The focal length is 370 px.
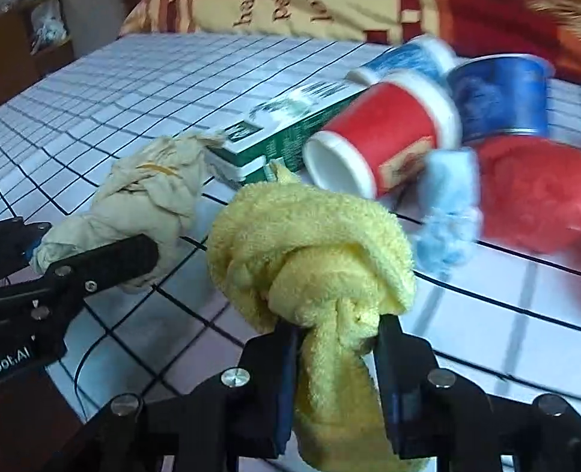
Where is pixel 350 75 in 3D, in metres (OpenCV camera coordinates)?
(0.048, -0.134, 0.285)

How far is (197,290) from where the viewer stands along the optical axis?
0.20m

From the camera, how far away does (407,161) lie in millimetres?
200

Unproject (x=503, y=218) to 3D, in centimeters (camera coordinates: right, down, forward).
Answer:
(11.2, -0.8, 17.1)

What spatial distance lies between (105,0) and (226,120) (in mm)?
2326

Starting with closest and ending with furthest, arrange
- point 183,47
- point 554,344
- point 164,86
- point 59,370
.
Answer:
point 554,344 → point 59,370 → point 164,86 → point 183,47

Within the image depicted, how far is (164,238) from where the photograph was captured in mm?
164

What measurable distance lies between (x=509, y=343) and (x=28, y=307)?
0.20m

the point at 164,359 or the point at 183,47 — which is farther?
the point at 183,47

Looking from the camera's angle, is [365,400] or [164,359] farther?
[164,359]

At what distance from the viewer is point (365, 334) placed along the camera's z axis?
97 millimetres

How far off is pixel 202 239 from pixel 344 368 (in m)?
0.15

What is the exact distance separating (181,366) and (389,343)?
110mm

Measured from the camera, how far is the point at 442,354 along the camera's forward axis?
0.481 ft

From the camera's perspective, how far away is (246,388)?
0.08 metres

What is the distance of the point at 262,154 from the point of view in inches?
9.35

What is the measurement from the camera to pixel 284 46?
51.7cm

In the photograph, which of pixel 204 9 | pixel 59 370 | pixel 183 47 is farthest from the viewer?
pixel 204 9

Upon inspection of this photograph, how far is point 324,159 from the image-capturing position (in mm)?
208

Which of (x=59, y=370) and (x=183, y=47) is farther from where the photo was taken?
(x=183, y=47)

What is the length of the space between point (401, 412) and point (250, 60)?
50.9 centimetres

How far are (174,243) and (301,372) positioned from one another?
0.10 m

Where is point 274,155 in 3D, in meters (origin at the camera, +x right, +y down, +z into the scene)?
(-0.011, -0.054, 0.243)
